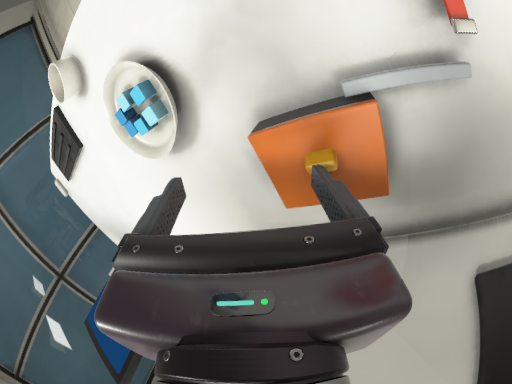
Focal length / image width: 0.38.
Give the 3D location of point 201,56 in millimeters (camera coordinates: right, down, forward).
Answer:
(-57, -143, 168)

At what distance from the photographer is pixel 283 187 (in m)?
0.21

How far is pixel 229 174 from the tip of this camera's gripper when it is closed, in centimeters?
11.9

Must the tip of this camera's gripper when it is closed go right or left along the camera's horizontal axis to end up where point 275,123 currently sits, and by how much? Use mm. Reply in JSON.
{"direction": "right", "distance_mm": 26}

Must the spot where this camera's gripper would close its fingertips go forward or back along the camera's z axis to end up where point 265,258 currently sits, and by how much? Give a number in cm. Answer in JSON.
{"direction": "back", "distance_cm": 9.8}

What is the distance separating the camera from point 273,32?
135mm

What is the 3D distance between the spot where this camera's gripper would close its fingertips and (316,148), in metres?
0.07

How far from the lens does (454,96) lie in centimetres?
10.3

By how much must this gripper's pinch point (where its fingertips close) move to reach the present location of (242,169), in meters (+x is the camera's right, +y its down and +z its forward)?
(-0.010, -0.021, 0.100)

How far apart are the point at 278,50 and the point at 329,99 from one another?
6.6cm

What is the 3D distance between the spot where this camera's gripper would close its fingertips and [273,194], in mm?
119

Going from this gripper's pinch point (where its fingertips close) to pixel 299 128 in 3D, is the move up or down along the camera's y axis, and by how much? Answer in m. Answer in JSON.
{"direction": "up", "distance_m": 0.044}

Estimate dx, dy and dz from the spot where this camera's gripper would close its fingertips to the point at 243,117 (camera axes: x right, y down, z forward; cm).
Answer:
(-0.6, -7.3, 4.5)

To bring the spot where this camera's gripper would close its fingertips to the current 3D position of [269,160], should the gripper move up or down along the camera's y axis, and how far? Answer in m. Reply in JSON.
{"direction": "up", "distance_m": 0.021}

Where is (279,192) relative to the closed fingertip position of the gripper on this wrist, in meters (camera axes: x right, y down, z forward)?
(0.034, 0.010, 0.053)

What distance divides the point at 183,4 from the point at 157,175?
291 mm

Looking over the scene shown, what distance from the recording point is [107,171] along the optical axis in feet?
1.35

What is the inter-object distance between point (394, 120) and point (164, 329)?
22.3cm

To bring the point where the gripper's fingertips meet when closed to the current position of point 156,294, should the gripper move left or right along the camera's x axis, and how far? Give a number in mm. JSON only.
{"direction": "left", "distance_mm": 24}

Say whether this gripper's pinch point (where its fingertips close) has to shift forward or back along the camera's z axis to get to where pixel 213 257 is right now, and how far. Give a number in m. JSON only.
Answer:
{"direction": "back", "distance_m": 0.097}
